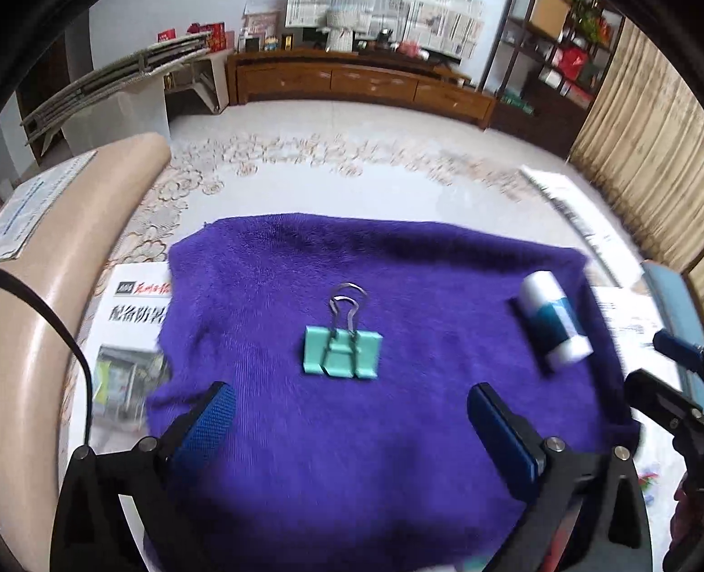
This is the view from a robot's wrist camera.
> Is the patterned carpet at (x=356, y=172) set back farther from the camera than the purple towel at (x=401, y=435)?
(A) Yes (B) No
A
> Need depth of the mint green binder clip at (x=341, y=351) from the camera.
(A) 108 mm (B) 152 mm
B
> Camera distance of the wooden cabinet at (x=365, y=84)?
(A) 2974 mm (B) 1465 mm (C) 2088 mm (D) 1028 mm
B
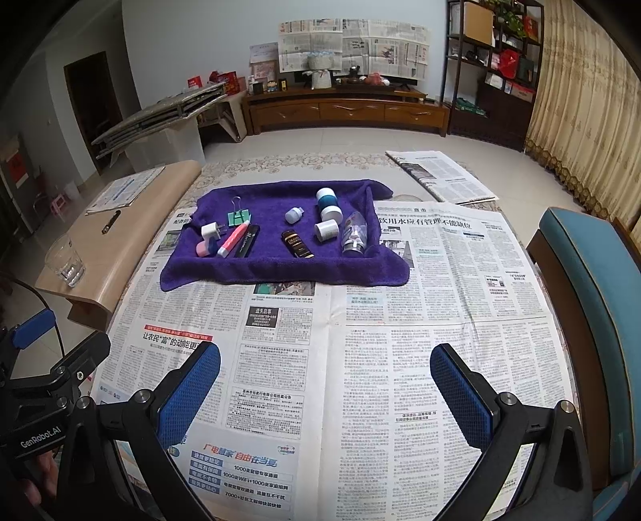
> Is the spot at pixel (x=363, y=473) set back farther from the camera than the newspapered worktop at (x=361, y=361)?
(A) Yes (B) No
B
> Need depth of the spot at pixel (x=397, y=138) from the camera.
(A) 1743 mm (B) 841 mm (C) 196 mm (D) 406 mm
A
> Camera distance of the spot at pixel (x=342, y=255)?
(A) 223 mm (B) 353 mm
B
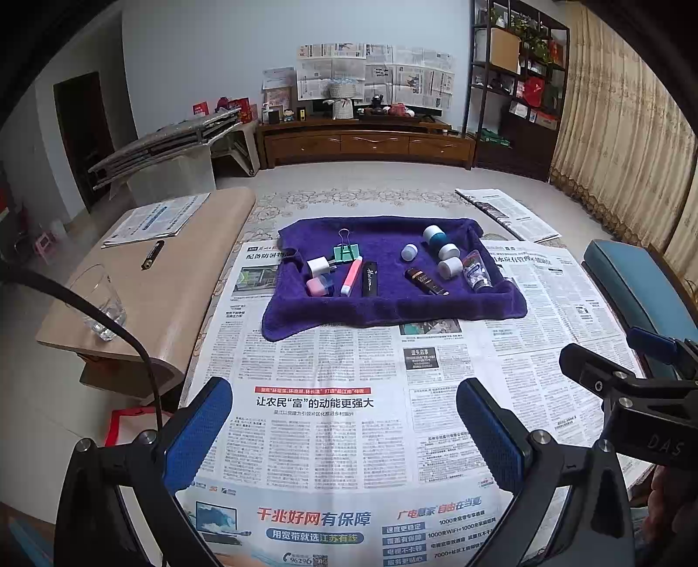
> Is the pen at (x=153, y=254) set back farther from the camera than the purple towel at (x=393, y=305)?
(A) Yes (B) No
A
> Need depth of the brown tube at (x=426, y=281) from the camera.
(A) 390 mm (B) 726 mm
A
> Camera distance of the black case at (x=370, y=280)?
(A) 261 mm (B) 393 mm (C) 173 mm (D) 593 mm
B
